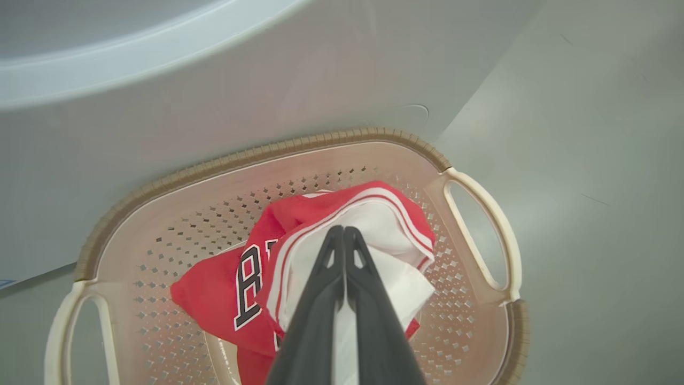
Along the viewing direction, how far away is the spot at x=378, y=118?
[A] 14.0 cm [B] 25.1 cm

[B]

